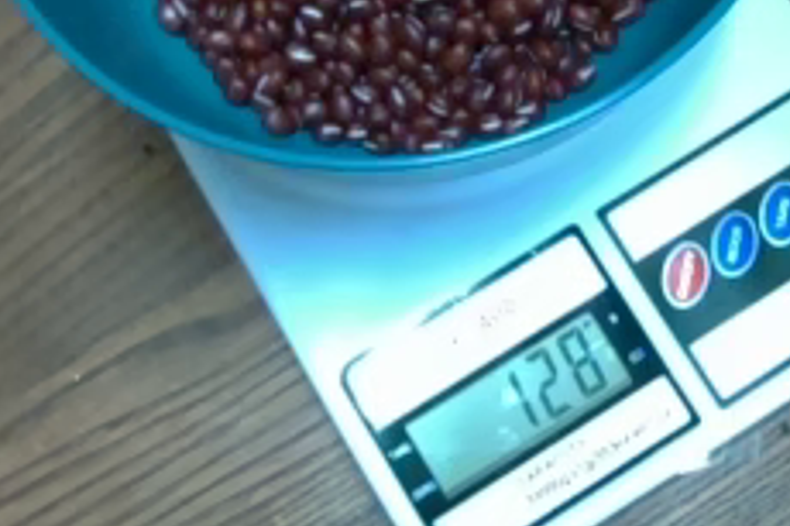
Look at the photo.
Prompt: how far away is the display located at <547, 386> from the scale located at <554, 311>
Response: 18 millimeters.

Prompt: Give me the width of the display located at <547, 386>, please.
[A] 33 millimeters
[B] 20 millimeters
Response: B

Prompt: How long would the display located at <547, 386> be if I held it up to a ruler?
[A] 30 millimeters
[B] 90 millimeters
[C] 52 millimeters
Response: C

